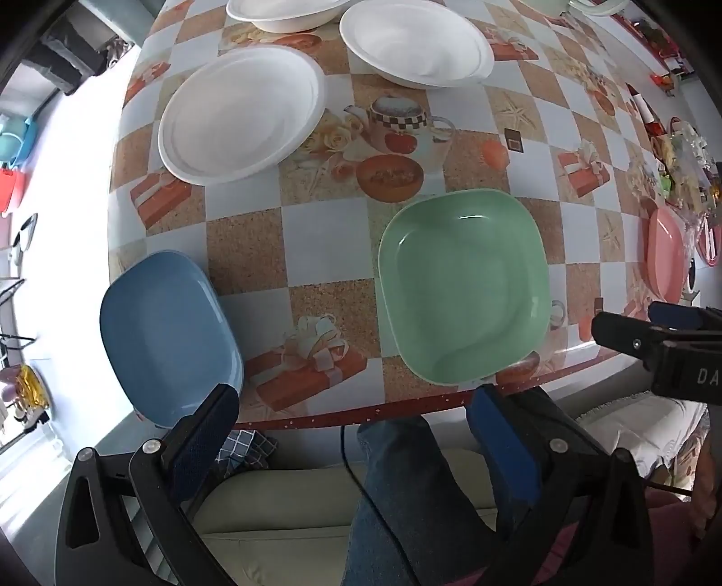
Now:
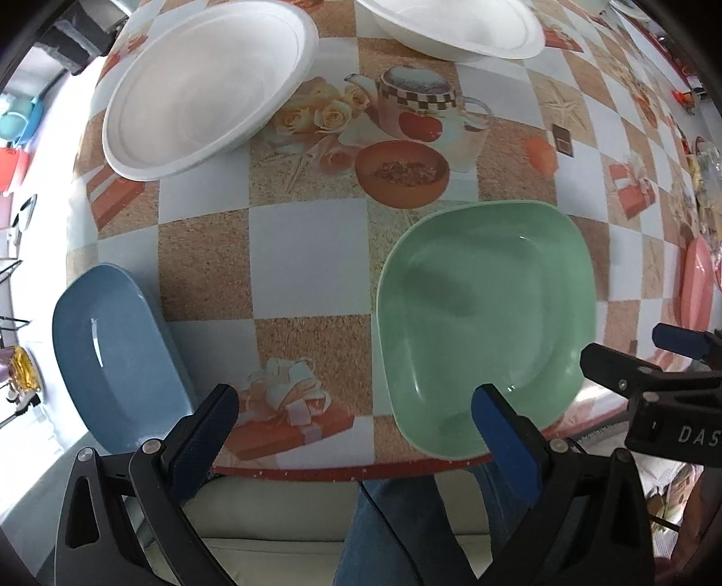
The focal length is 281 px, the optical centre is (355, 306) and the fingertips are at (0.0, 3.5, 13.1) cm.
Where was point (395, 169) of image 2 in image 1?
[385, 175]
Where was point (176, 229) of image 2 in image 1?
[222, 224]
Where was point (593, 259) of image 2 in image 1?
[543, 231]
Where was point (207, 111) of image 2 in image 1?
[243, 133]
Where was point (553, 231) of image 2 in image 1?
[505, 211]
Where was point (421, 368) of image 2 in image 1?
[415, 319]
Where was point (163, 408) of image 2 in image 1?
[210, 370]
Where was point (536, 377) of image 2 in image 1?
[506, 328]
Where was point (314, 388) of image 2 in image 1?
[335, 338]
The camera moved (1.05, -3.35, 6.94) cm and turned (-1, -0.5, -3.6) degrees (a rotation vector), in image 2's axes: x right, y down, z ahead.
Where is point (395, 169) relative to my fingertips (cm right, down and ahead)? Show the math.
Same point in image 1: (385, 175)
Lens distortion: small
Without the rotation = (385, 175) rotated by (1, 0.5, 3.6) degrees = (396, 171)
Disparity in y = 171 - 169 = 2 px, too small to triangulate
Depth by eye ≈ 16.5 cm
Right of the camera ≈ 2.6 cm
Down from the camera ≈ -8.9 cm
From the fingertips = (right, down, depth) - fingertips = (2.6, -8.9, 16.5) - (0.0, 3.5, 13.1) = (2.6, -12.4, 3.4) cm
Would closing now pinch that exact spot? no
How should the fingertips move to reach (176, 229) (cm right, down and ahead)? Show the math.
Same point in image 1: (222, 224)
Lens distortion: too large to triangulate
Depth by eye ≈ 16.8 cm
Right of the camera ≈ -13.0 cm
Down from the camera ≈ -5.6 cm
From the fingertips = (right, down, depth) - fingertips = (-13.0, -5.6, 16.8) - (0.0, 3.5, 13.1) = (-13.0, -9.1, 3.7) cm
Would closing now pinch that exact spot? no
